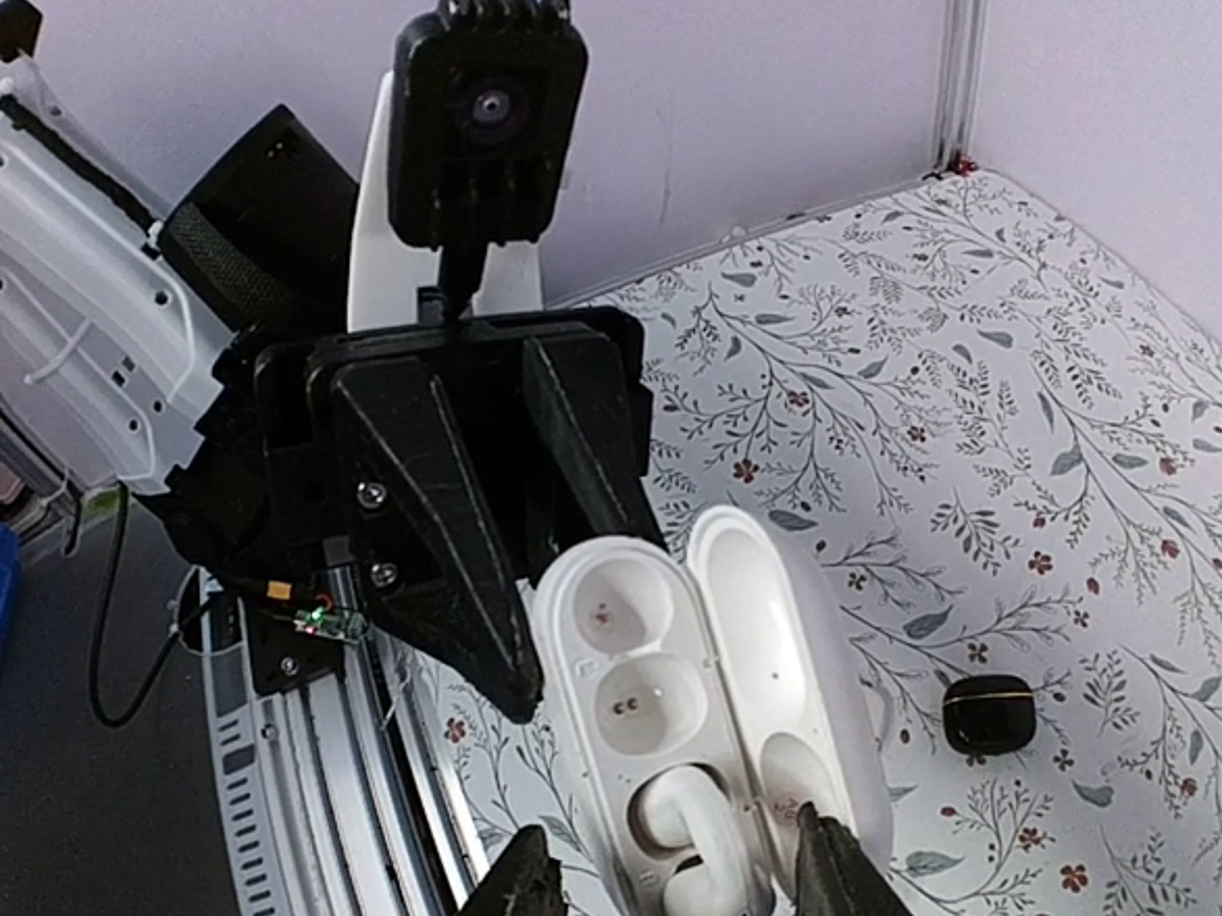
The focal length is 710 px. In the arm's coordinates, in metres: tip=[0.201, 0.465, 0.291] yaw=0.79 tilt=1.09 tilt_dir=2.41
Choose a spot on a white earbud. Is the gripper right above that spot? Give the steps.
White earbud: at (715, 900)
Going straight down, the gripper lands at: (678, 852)
Gap right in the picture ~ 0.005 m
Gap up in the picture ~ -0.008 m
Picture right, in the arm's axes = (cos(yaw), sin(yaw)) = (cos(0.79), sin(0.79)) = (0.704, 0.710)
Picture up, in the arm's axes = (-sin(yaw), cos(yaw)) = (-0.710, 0.704)
Move = gap right * picture right + gap up * picture up = 0.005 * (0.704, 0.710) + (-0.008) * (-0.710, 0.704) = (0.009, -0.002) m
New position = tip + move = (0.201, 0.465) + (0.009, -0.002) = (0.210, 0.463) m
Length of the move = sqrt(0.009**2 + (-0.002)**2) = 0.009 m
Lined up (within 0.02 m)? 0.009 < 0.02, so yes
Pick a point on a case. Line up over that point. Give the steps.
Case: at (715, 660)
Going straight down, the gripper lands at: (678, 852)
Gap right in the picture ~ 0.006 m
Gap up in the picture ~ 0.026 m
Picture right, in the arm's axes = (cos(yaw), sin(yaw)) = (cos(0.79), sin(0.79)) = (0.704, 0.710)
Picture up, in the arm's axes = (-sin(yaw), cos(yaw)) = (-0.710, 0.704)
Move = gap right * picture right + gap up * picture up = 0.006 * (0.704, 0.710) + 0.026 * (-0.710, 0.704) = (-0.014, 0.023) m
New position = tip + move = (0.201, 0.465) + (-0.014, 0.023) = (0.187, 0.488) m
Length of the move = sqrt((-0.014)**2 + 0.023**2) = 0.027 m
Lined up to begin with (within 0.02 m)? 0.027 >= 0.02, so no
